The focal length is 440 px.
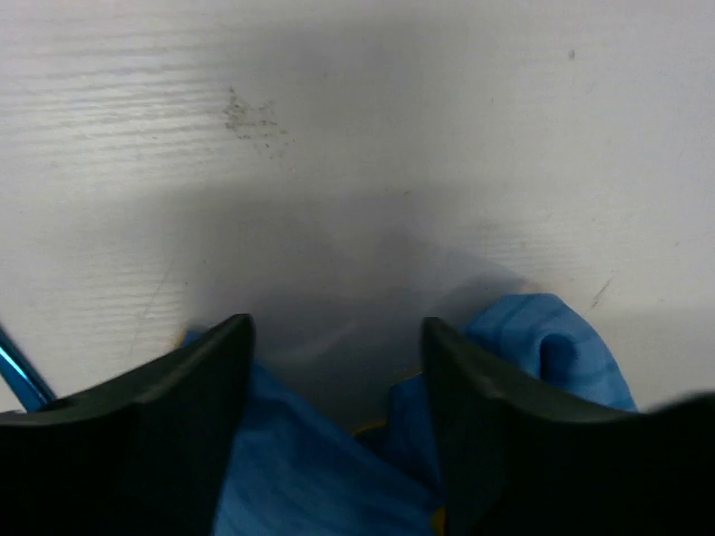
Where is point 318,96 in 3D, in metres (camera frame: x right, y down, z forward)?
(-0.010, -0.054, 0.132)

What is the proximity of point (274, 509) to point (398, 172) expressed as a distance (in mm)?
115

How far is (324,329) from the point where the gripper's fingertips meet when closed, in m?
0.01

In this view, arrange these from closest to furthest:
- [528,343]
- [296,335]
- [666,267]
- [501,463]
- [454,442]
[501,463] → [454,442] → [528,343] → [296,335] → [666,267]

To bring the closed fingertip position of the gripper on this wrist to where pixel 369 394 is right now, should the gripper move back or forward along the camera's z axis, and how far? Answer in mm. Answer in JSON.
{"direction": "forward", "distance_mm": 25}

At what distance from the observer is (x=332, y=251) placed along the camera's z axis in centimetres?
15.0

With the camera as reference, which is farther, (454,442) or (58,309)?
(58,309)

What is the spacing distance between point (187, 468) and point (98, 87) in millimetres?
104

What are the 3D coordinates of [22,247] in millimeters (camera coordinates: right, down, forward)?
(-100, -8, 130)

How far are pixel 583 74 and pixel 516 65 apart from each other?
0.99 inches

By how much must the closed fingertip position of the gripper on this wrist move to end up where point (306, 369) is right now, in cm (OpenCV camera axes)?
(-1.2, 1.8, 1.5)

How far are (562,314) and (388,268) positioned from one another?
60 millimetres

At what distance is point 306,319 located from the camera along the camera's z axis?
0.516 feet

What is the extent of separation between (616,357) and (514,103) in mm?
123

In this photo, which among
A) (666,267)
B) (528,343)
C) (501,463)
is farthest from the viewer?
(666,267)

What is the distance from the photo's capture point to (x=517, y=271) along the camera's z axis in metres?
0.17

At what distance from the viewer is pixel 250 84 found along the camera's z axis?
12.7 centimetres

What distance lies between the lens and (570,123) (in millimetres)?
150

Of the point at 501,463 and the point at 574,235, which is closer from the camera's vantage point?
the point at 501,463

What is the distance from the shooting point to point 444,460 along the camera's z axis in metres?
0.12

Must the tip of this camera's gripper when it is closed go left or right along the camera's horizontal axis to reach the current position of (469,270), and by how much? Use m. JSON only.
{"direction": "right", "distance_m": 0.049}

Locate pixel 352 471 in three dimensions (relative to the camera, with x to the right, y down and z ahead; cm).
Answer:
(0.0, 6.5, 14.3)

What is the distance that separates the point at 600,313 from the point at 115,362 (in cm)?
18.9

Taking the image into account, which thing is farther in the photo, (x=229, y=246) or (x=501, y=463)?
(x=229, y=246)

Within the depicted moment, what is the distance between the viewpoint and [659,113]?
0.508 ft

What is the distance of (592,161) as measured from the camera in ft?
0.51

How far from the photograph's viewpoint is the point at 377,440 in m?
0.17
